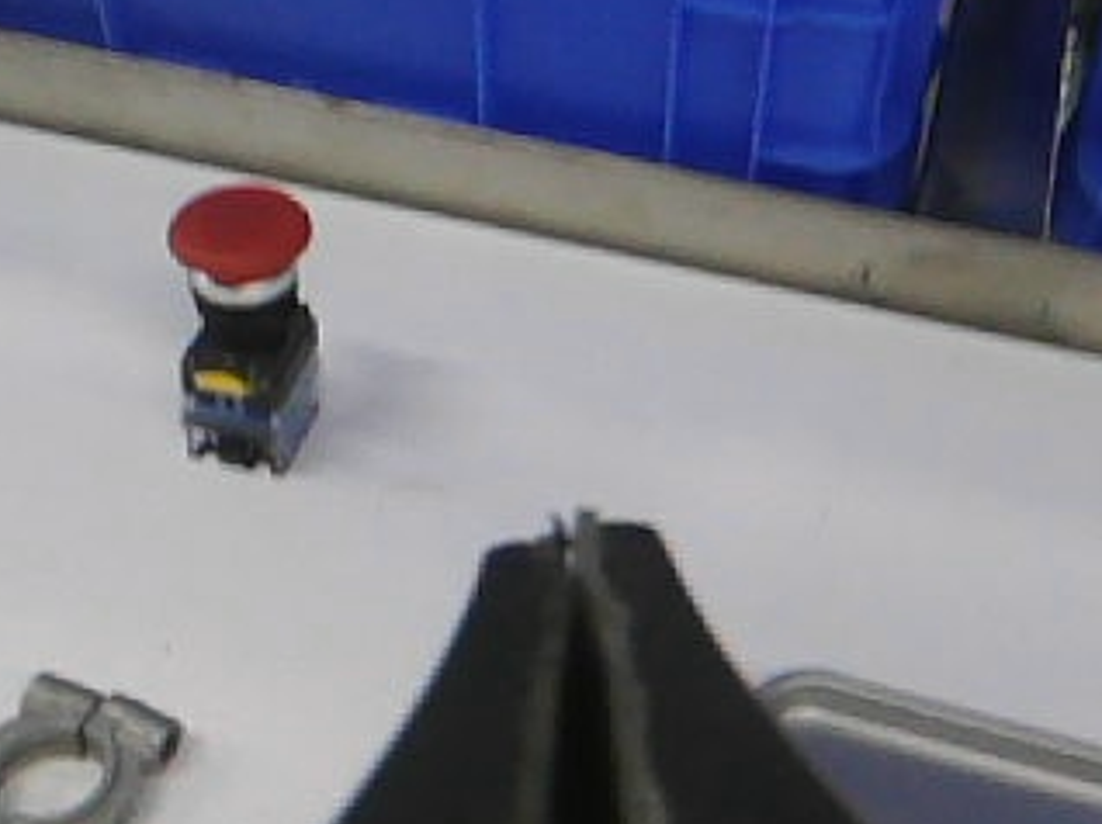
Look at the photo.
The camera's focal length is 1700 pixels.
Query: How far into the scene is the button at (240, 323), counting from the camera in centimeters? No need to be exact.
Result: 46
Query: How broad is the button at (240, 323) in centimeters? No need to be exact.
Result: 3
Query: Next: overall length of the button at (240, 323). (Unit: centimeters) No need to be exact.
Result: 8
